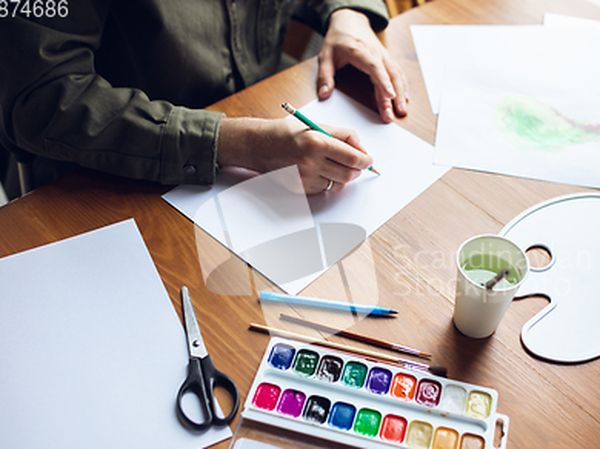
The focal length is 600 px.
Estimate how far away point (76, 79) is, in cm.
60.5
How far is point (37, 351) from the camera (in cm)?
51.4
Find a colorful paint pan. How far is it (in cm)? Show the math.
Position in the image: (377, 406)
Opposite edges: (254, 379), (506, 440)
Size in pixels = √((506 − 254)² + (440 − 379)²) = 259 px
Real size ≈ 20.8 cm
Depth = focal length × real size ÷ size in pixels = 600 × 20.8 ÷ 259 = 48.2 cm
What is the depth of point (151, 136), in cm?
61.2
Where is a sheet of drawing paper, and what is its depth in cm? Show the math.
Position in the image: (320, 217)
Opposite edges: (219, 239), (431, 152)
Size in pixels = √((431 − 219)² + (239 − 152)²) = 229 px
Real size ≈ 23.4 cm
Depth = focal length × real size ÷ size in pixels = 600 × 23.4 ÷ 229 = 61.3 cm
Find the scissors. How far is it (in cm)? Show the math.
Position in the image: (202, 375)
Opposite edges: (183, 286), (211, 425)
Size in pixels = √((211 − 183)² + (425 − 286)²) = 142 px
Real size ≈ 11.7 cm
Depth = focal length × real size ÷ size in pixels = 600 × 11.7 ÷ 142 = 49.4 cm
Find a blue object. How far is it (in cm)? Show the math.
Position in the image: (326, 303)
Opposite edges: (260, 296), (396, 312)
Size in pixels = √((396 − 260)² + (312 − 296)²) = 137 px
Real size ≈ 12.2 cm
Depth = focal length × real size ÷ size in pixels = 600 × 12.2 ÷ 137 = 53.4 cm
